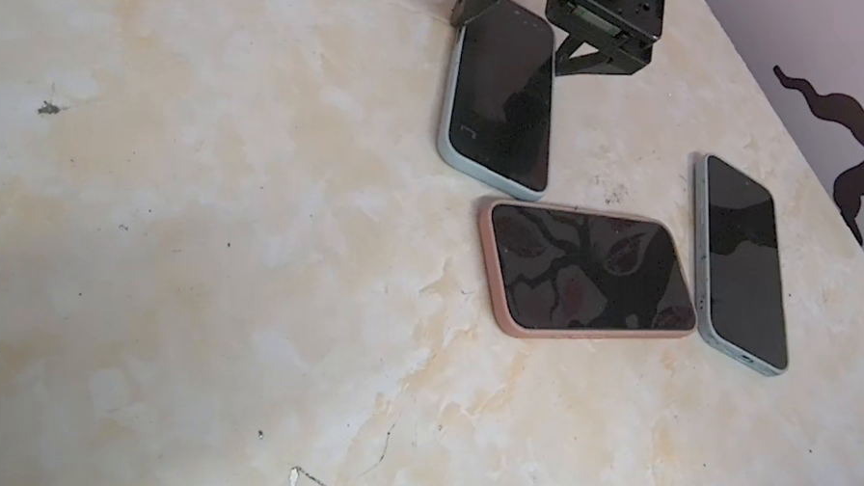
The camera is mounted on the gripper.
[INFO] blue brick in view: no
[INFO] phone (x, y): <498, 111>
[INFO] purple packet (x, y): not in this picture
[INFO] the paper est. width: no paper visible
